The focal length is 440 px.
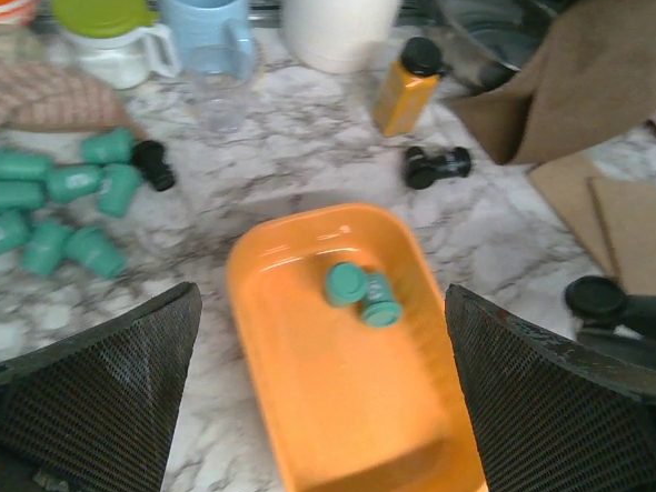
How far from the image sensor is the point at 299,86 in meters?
0.516

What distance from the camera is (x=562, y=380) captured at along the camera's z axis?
0.076 metres

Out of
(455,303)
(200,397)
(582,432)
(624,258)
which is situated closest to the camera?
(582,432)

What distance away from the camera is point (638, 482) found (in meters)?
0.061

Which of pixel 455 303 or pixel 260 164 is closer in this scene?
pixel 455 303

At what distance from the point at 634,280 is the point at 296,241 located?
0.370m

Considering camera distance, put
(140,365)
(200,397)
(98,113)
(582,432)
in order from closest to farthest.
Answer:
(582,432)
(140,365)
(200,397)
(98,113)

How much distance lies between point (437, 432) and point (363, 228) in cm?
18.9

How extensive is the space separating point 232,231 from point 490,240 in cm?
27.4

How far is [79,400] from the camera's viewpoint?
0.079m

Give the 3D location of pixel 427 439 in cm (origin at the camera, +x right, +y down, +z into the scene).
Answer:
(8.4, 16.4, 37.0)

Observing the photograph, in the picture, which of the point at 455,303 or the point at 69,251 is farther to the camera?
the point at 69,251

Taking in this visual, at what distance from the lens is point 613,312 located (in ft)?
0.864

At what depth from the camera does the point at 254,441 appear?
0.347 metres

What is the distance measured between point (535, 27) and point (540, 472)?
1.955 feet

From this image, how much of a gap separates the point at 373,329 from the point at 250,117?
0.878 feet

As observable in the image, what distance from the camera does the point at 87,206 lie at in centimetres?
40.2

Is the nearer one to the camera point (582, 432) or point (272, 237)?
point (582, 432)

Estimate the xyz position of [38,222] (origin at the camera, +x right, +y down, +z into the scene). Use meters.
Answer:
(-0.240, -0.019, 0.356)

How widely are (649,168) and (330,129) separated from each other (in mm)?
430

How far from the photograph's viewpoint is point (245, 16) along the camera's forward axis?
446mm

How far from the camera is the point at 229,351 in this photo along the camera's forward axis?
37.3cm

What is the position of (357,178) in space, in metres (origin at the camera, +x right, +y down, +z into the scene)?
(0.032, -0.074, 0.475)
